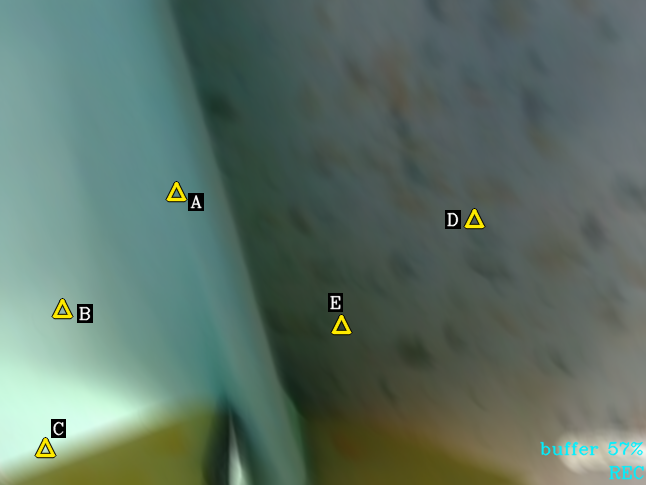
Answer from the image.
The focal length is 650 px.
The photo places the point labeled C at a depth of 12 cm.
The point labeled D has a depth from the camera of 7 cm.
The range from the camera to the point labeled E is 8 cm.
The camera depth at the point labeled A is 8 cm.
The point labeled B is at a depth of 9 cm.
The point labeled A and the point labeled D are 3 cm apart.
